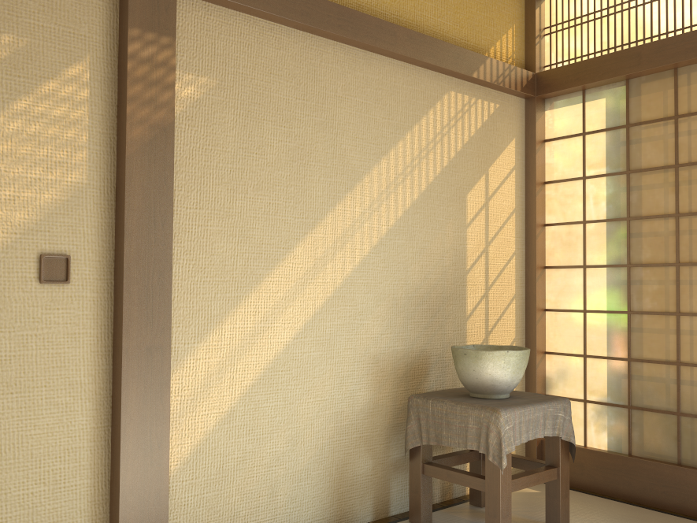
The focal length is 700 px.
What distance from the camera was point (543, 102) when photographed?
418 cm

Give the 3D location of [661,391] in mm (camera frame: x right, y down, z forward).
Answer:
(1600, 662, 3610)

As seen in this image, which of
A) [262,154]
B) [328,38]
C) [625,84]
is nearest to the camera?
[262,154]

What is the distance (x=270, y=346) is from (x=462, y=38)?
2036 mm

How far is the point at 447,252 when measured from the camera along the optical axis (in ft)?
12.1

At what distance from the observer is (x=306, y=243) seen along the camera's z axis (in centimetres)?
307

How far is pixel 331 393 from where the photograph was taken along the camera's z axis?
3.14 metres

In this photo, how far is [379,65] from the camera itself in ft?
11.1

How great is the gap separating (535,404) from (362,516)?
3.14ft

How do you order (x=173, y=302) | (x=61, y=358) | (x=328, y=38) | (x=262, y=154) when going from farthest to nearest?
(x=328, y=38), (x=262, y=154), (x=173, y=302), (x=61, y=358)

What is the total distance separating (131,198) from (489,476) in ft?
5.96

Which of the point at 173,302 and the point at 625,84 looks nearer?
the point at 173,302

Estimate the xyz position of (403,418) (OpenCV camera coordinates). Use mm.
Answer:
(271, 774, 3443)

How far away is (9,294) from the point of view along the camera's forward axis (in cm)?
226

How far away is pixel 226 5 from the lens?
2807 millimetres

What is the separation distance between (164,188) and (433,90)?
1686mm

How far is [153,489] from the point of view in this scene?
2489mm

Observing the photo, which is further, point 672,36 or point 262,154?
point 672,36

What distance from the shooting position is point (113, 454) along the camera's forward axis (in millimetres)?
2456

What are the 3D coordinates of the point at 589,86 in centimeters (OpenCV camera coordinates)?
(134, -97, 392)

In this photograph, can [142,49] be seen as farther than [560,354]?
No

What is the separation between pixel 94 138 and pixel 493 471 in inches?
80.3

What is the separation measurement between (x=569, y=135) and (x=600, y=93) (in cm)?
28
